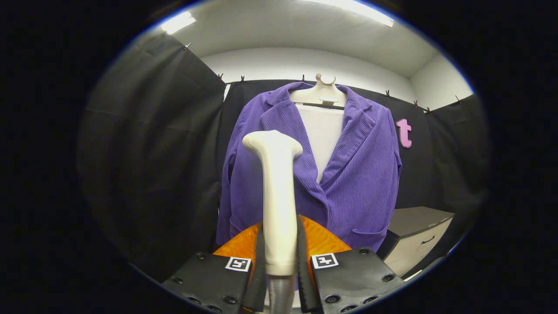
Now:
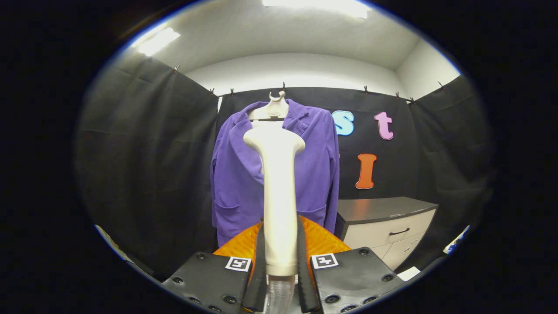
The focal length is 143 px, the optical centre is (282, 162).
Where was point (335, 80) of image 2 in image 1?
[353, 81]
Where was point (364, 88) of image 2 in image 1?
[386, 92]
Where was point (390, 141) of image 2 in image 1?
[408, 149]
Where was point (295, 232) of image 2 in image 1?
on the gripper
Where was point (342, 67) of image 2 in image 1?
[360, 69]
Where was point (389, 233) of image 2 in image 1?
[422, 242]
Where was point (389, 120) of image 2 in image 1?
[409, 128]
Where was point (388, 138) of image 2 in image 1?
[407, 146]
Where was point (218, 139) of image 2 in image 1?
[239, 125]
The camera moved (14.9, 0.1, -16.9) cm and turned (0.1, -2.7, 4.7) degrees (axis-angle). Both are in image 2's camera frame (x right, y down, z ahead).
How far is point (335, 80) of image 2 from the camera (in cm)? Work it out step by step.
Match in image 1: (353, 81)
Lens distortion: too large to triangulate
Depth ~ 141.2 cm
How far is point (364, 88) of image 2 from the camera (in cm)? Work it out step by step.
Match in image 1: (386, 92)
Lens distortion: too large to triangulate
Depth ~ 101.7 cm
